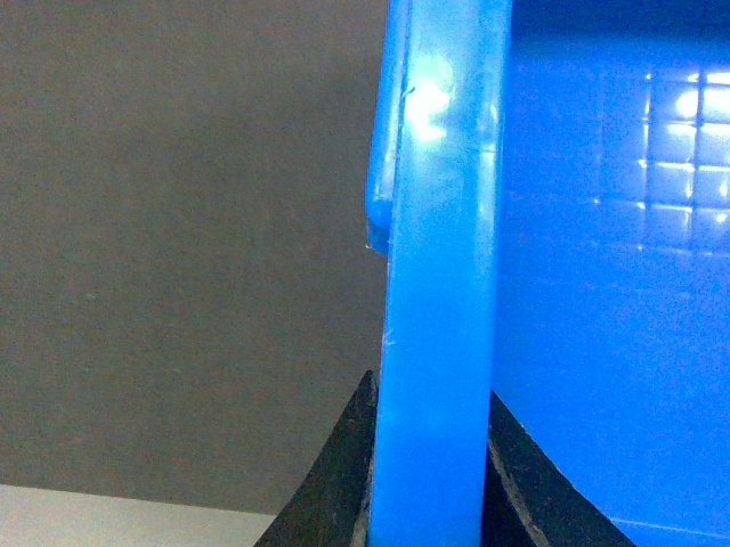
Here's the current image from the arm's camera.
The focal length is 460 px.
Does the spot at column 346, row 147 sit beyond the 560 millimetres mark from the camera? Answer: nope
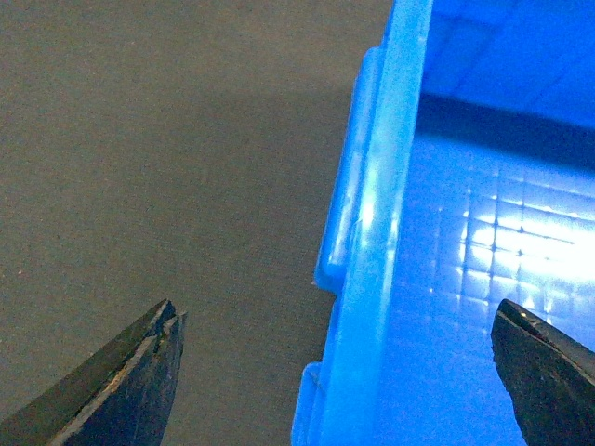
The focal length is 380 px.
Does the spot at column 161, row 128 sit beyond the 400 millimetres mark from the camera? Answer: nope
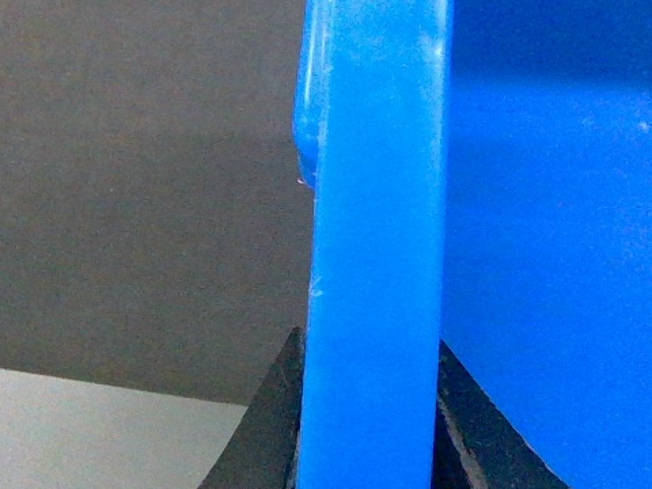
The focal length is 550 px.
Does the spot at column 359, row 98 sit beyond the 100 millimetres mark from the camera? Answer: nope
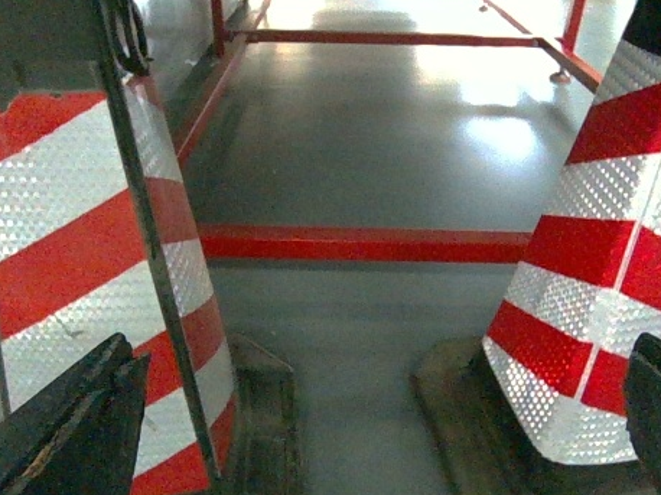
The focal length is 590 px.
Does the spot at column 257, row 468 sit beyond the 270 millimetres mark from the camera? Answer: yep
